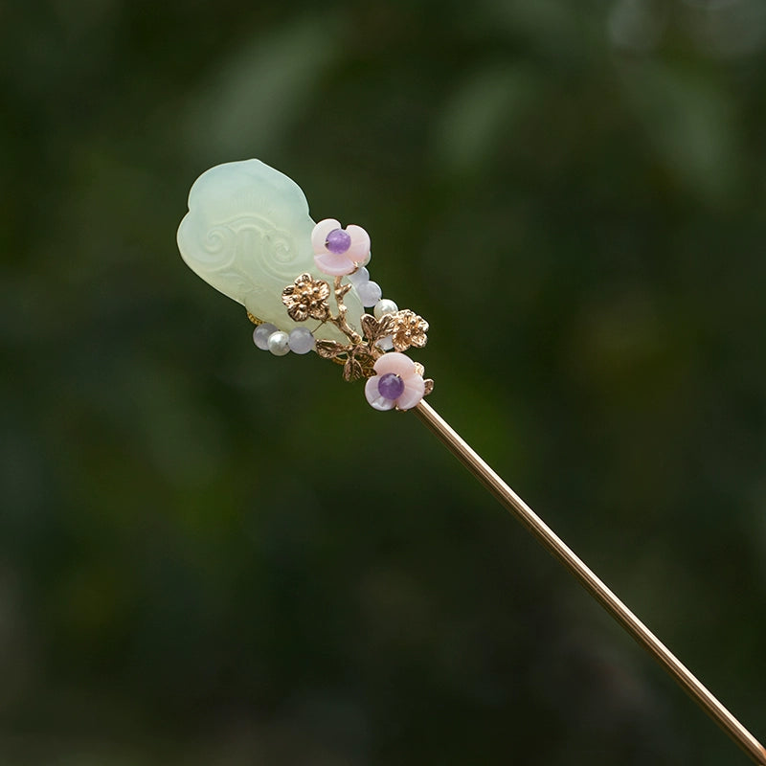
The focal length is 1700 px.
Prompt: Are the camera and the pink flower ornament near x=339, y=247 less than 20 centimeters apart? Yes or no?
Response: no

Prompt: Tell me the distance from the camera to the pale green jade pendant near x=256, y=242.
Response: 30.9 centimeters

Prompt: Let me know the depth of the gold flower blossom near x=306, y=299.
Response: 30.5 centimeters

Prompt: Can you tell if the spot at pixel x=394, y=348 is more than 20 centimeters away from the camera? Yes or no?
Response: yes

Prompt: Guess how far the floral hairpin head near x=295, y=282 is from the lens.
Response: 30.6 centimeters

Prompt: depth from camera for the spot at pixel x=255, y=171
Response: 30.9 centimeters

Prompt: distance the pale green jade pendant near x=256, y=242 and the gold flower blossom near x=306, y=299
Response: 1.5 centimeters

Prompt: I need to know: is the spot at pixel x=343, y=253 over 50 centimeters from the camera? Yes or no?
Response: no

